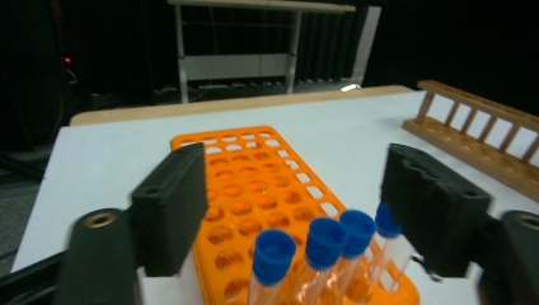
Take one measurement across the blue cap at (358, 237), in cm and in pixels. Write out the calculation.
Real size: about 1.8 cm
Opposite edges: (356, 212), (360, 254)
Size in the image = sqrt((360 - 356)^2 + (254 - 212)^2) = 42 px
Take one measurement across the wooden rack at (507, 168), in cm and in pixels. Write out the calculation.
Real size: about 8.8 cm
Opposite edges: (467, 162), (499, 104)
Size in the image = sqrt((499 - 467)^2 + (162 - 104)^2) = 66 px
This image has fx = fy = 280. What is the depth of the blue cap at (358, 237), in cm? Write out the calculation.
Distance = focal length * real size / size in the image = 280 * 1.8 / 42 = 12.0 cm
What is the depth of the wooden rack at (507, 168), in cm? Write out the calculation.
Distance = focal length * real size / size in the image = 280 * 8.8 / 66 = 37.3 cm
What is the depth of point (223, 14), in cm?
190.3
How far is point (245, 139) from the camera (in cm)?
34.2
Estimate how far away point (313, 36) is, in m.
2.368
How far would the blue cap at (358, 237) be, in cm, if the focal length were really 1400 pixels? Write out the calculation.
Distance = focal length * real size / size in the image = 1400 * 1.8 / 42 = 60.0 cm
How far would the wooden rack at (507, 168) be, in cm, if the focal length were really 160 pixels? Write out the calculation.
Distance = focal length * real size / size in the image = 160 * 8.8 / 66 = 21.3 cm
